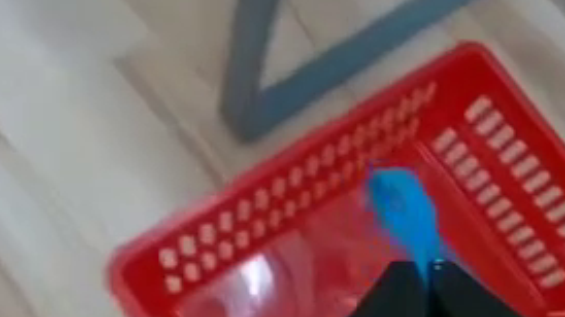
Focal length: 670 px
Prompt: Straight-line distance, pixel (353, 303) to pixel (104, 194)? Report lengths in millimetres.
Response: 102 mm.

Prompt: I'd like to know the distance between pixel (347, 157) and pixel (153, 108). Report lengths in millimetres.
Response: 83 mm.

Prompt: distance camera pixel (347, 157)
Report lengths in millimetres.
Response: 242 mm.

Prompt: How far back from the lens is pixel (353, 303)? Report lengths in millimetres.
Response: 254 mm.

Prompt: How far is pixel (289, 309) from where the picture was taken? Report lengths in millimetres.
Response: 249 mm.

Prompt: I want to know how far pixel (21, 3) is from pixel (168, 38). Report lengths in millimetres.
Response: 58 mm.

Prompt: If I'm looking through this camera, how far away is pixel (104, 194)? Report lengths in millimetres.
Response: 257 mm.

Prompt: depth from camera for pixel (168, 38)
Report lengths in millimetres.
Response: 286 mm.

